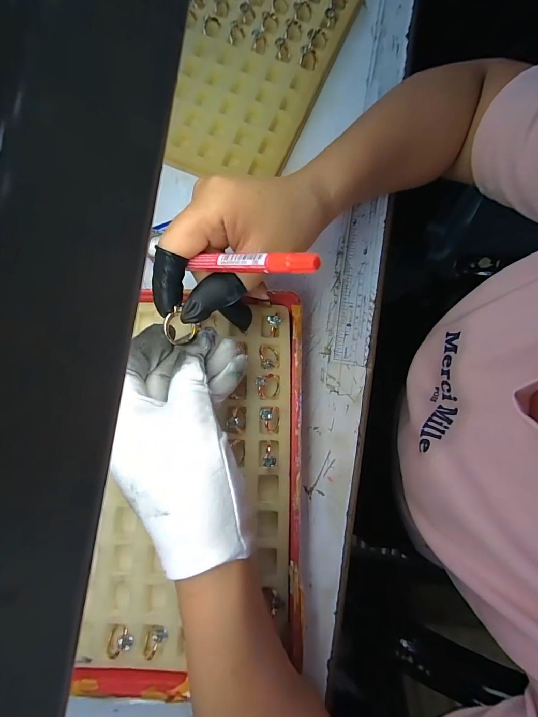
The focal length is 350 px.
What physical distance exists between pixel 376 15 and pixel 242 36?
140 mm

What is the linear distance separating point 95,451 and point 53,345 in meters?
0.120

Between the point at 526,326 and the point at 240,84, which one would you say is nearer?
the point at 526,326

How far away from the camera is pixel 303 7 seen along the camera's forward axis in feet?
1.112

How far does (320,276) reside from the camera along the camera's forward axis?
1.016ft

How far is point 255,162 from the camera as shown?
0.316 meters

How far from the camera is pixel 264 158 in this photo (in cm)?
31.5

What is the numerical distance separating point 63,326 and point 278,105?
0.305 m

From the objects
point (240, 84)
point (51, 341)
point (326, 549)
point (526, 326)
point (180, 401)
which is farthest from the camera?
point (51, 341)

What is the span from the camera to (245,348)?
0.280 meters

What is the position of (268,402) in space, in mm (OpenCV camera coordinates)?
(-1, 33, 270)

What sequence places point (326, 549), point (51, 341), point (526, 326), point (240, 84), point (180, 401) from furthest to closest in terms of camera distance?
1. point (51, 341)
2. point (240, 84)
3. point (326, 549)
4. point (526, 326)
5. point (180, 401)

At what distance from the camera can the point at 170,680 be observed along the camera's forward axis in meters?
0.228

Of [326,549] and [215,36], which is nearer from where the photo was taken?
[326,549]

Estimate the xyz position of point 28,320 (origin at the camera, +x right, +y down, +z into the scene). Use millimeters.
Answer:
(-244, -39, 358)

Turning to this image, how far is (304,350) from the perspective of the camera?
0.297 meters

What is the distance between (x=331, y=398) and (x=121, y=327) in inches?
9.95

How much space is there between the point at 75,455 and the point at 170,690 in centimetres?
20.9

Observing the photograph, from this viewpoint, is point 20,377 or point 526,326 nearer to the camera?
point 526,326

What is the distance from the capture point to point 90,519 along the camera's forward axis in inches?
12.47

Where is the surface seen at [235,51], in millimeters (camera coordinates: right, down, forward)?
(-32, -292, 335)

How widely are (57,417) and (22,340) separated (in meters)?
0.085

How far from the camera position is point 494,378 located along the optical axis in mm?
244
